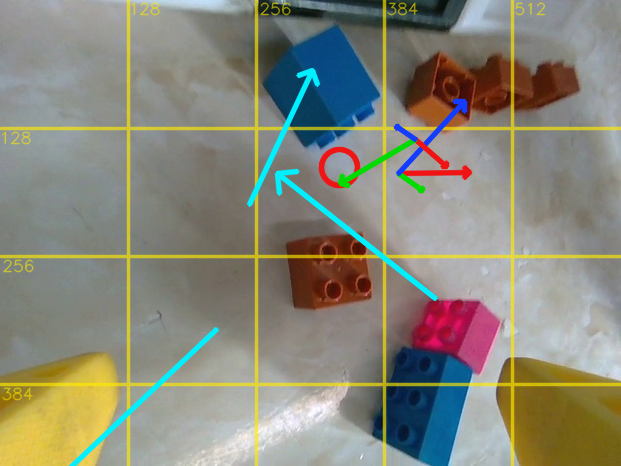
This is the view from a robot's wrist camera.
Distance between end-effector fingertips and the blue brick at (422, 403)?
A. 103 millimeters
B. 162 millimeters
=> A
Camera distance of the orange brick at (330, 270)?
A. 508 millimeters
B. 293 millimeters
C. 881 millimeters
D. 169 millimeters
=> D
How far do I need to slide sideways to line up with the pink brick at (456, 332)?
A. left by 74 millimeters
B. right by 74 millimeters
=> B
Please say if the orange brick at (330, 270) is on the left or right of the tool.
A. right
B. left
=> A
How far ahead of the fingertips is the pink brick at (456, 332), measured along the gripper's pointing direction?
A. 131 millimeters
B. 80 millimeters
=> B
